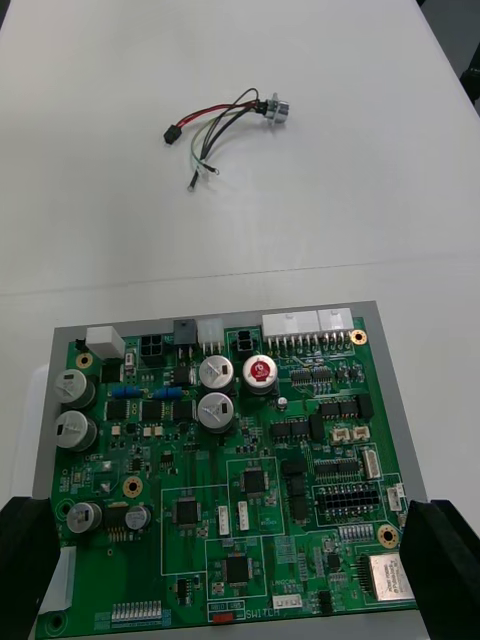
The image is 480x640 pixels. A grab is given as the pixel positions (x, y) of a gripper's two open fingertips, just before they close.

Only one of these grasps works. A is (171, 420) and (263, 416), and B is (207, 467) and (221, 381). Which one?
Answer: A

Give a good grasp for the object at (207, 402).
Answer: [[180, 416], [255, 416]]

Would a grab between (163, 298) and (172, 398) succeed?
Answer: Yes

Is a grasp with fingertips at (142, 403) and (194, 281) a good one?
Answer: Yes

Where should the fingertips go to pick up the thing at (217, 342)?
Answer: [[165, 303], [178, 391]]

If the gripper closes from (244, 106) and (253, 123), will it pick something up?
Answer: Yes

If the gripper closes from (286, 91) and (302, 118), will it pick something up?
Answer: No

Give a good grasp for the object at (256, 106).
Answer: [[225, 113], [291, 114]]

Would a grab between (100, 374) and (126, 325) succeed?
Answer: Yes

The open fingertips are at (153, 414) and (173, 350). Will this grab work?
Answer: No

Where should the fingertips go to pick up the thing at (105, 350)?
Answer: [[104, 380], [129, 321]]

